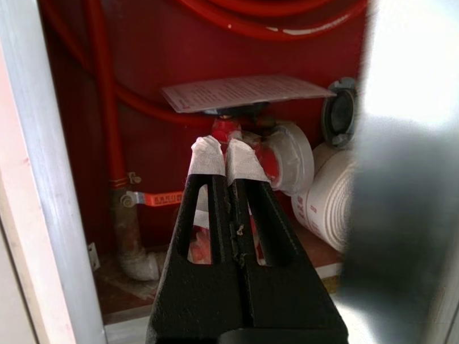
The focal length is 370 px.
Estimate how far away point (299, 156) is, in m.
0.51
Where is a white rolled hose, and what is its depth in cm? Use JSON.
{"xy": [327, 198], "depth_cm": 54.5}
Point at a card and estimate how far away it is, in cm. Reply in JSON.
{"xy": [244, 91], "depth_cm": 47.7}
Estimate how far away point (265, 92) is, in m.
0.46
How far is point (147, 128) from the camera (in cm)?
56.8
